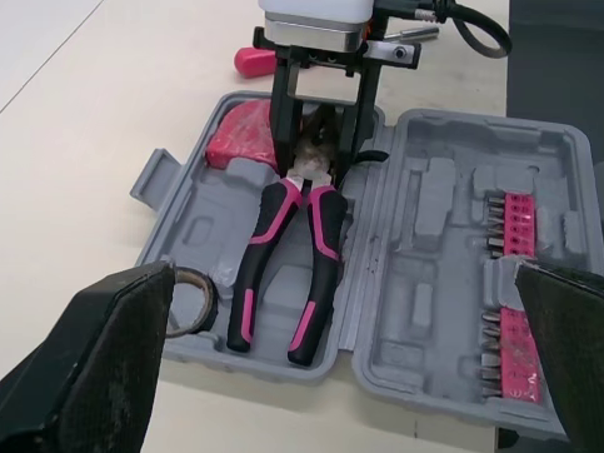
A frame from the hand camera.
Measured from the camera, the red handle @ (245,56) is 0.389m away.
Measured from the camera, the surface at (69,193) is 0.337m away.
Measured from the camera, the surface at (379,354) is 0.243m away.
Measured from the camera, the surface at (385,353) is 0.244m away.
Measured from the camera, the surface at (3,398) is 0.058m away.
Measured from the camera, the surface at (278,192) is 0.281m away.
